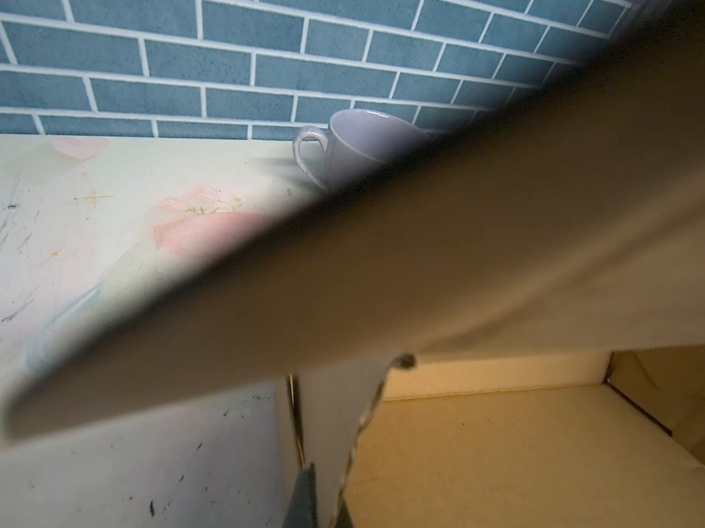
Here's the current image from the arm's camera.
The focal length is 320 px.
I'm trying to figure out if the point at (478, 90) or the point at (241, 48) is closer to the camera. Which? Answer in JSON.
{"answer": "point at (241, 48)"}
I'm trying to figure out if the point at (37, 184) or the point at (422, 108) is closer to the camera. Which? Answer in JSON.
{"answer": "point at (37, 184)"}
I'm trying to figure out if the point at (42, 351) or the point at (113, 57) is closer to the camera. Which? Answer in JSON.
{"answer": "point at (42, 351)"}
